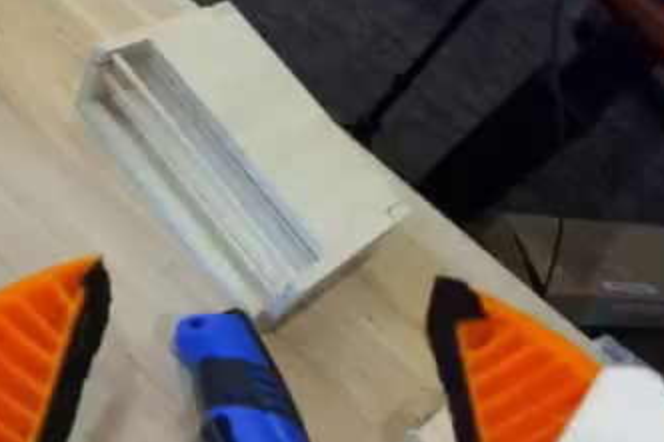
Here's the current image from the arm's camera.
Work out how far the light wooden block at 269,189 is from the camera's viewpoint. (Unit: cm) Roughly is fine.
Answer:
About 41 cm.
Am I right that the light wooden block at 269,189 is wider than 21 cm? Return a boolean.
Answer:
false
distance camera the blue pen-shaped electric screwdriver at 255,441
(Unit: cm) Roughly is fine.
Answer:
Estimated at 35 cm.
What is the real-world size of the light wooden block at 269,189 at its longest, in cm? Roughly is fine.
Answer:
About 18 cm.
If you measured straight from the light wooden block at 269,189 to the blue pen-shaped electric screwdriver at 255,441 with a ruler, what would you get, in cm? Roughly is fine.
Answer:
14 cm
